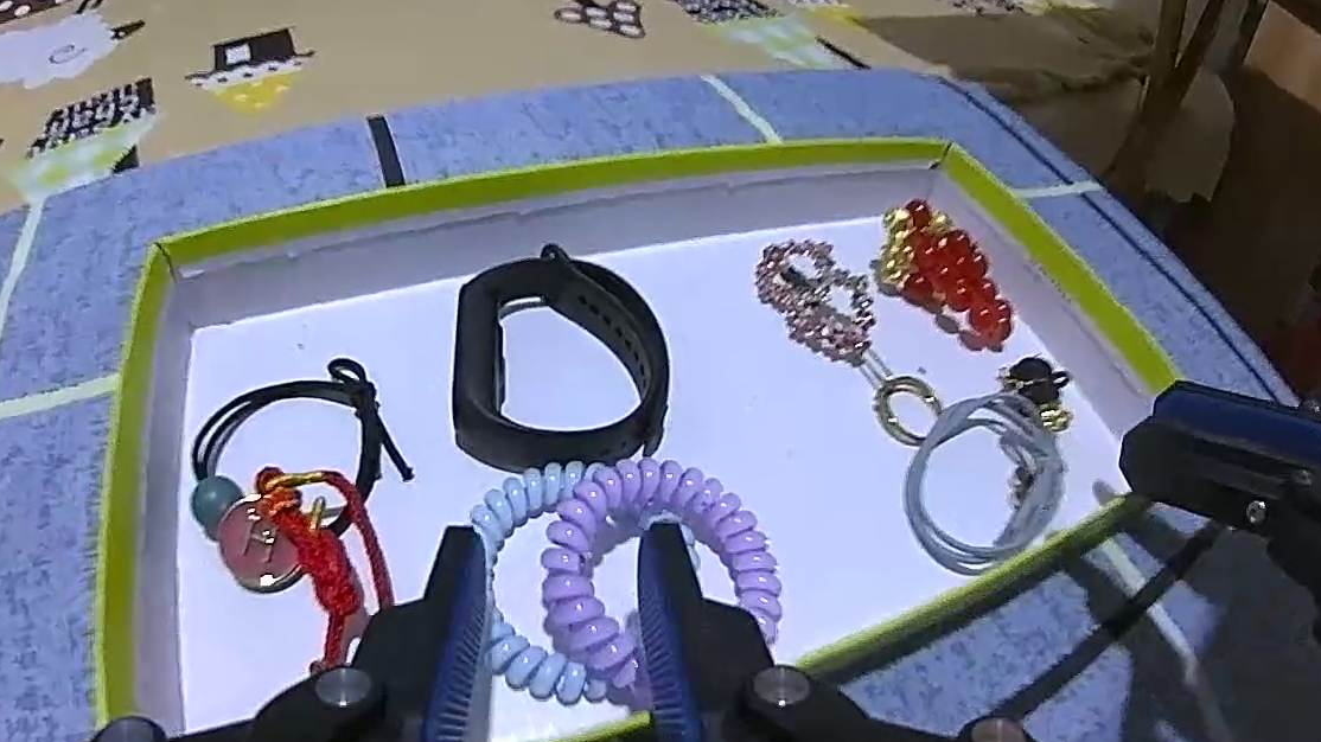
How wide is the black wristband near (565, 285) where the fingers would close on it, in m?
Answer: roughly 0.053 m
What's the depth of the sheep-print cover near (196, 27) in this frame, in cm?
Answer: Maybe 57.4 cm.
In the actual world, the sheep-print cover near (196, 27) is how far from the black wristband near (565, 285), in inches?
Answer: It comes to 22.9 in.
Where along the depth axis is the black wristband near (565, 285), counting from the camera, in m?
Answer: 0.202 m from the camera.
